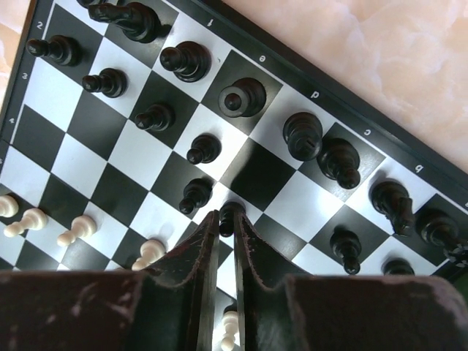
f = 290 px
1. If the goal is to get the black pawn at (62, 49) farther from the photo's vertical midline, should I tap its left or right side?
right
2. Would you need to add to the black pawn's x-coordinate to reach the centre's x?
yes
